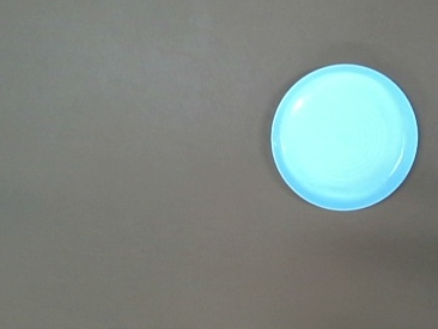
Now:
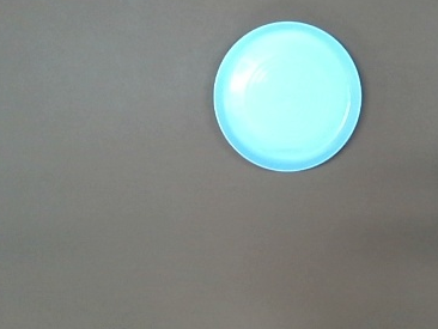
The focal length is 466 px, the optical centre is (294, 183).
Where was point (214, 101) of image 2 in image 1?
[272, 132]
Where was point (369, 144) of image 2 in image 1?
[416, 191]
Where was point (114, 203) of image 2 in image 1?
[157, 219]
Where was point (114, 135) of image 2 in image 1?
[166, 153]
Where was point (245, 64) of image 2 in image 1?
[307, 99]
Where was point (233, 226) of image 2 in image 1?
[273, 255]
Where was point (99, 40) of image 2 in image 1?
[165, 58]
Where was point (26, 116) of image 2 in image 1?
[82, 124]
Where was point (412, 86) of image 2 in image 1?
out of view
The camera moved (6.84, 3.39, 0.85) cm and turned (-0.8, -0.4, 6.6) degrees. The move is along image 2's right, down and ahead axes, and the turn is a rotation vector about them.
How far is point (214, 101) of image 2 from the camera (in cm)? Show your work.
Same point in image 1: (272, 132)
Lens distortion: small
Without the rotation = (272, 132) rotated by (0.8, 0.4, -6.6) degrees = (269, 128)
Disparity in x = 269 − 214 = 55 px
Pixels from centre = 269 − 294 = -25 px
Depth = (focal length × move right − pixels from centre × move ahead) / disparity = (466 × 6.84 − (-25) × 0.85) / 55 = (3187.44 − (-21.25)) / 55 = 3208.69 / 55 = 58.3 cm
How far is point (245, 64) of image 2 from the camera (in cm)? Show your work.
Same point in image 1: (307, 99)
Lens distortion: small
Without the rotation = (307, 99) rotated by (0.8, 0.4, -6.6) degrees = (300, 91)
Disparity in x = 300 − 245 = 55 px
Pixels from centre = 300 − 294 = 6 px
Depth = (focal length × move right − pixels from centre × move ahead) / disparity = (466 × 6.84 − 6 × 0.85) / 55 = (3187.44 − 5.1) / 55 = 3182.34 / 55 = 57.9 cm
